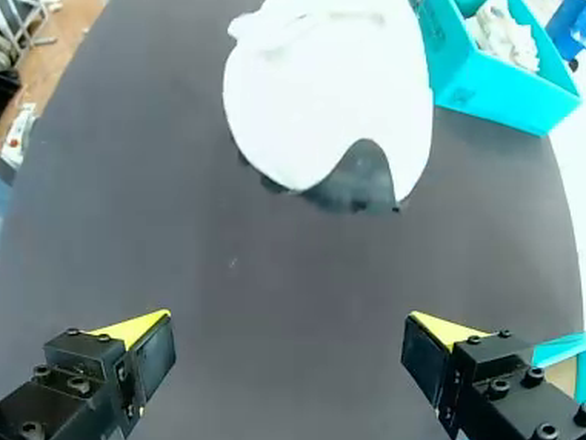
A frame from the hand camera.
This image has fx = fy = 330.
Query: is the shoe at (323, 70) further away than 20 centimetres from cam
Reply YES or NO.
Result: NO.
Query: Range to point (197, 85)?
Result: About 44 centimetres from the camera.
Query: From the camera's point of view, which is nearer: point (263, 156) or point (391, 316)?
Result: The nearer one is point (263, 156).
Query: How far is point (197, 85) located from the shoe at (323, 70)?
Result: My estimate is 38 centimetres.
